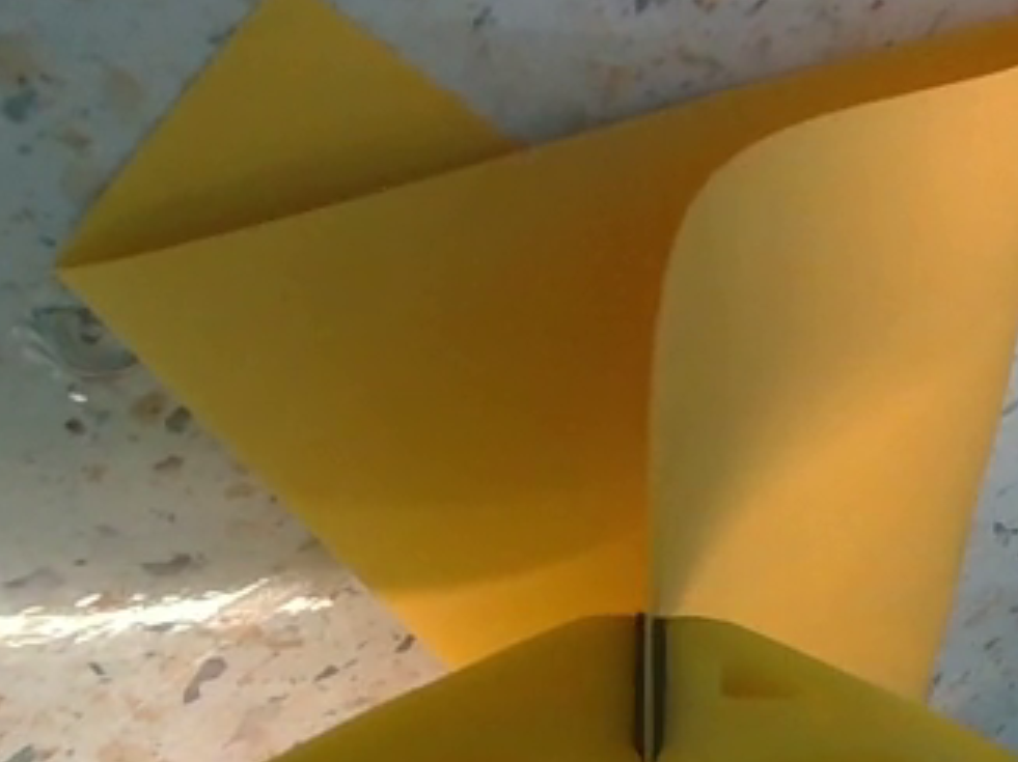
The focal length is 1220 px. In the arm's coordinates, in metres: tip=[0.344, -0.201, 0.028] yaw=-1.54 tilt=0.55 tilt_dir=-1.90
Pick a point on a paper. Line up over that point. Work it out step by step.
Paper: pixel (673, 362)
Where the gripper would land: (580, 568)
Error right in the image ≈ 0.009 m
Error up in the image ≈ 0.021 m
Image right, in the arm's axes = (cos(yaw), sin(yaw)) = (cos(-1.54), sin(-1.54)) = (0.031, -1.000)
Image up, in the arm's axes = (-sin(yaw), cos(yaw)) = (1.000, 0.031)
Move = error right × image right + error up × image up = 0.009 × (0.031, -1.000) + 0.021 × (1.000, 0.031) = (0.021, -0.008) m
Target = tip + move = (0.344, -0.201) + (0.021, -0.008) = (0.365, -0.209) m
Distance to move = √(0.021² + (-0.008)²) = 0.022 m
Lined up already (within 0.02 m)? 0.022 ≥ 0.02, so no
